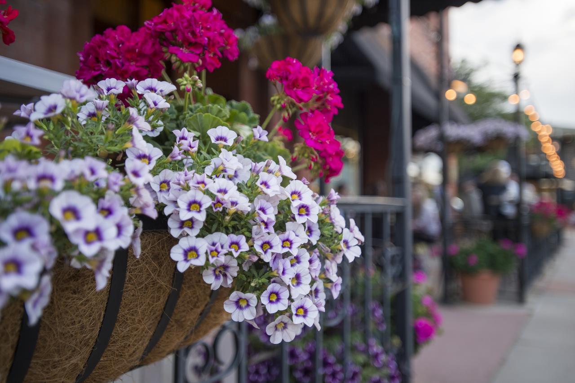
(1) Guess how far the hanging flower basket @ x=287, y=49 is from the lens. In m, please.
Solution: 3.56
